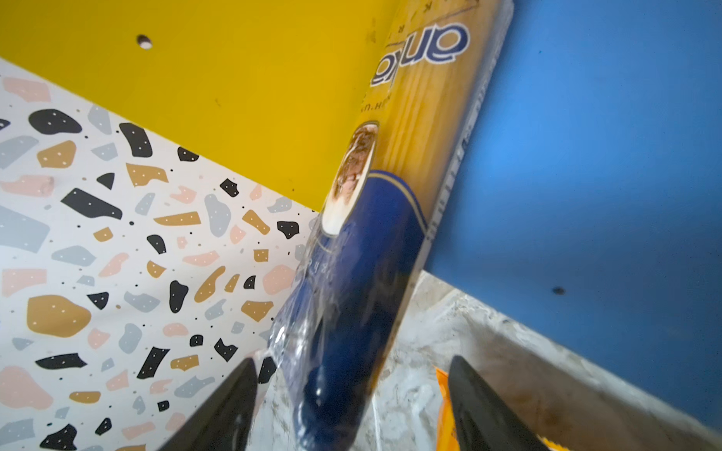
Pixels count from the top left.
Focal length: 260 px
What depth would a depth sensor at the camera report for the surface at (526, 277) (centimetres)? Leave out the unit.
8.4
closest to cam between the surface at (144, 300) and the surface at (563, 42)?
surface at (563, 42)
Give me the range from the camera to the surface at (78, 427). In centimetres, please. Leave out the unit.
37.5
